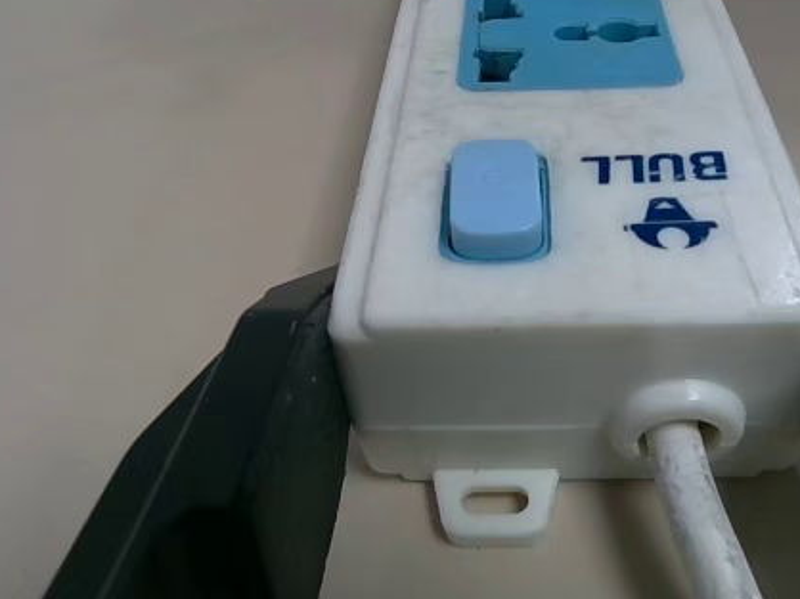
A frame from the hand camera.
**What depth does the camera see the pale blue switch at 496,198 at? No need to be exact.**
~9 cm

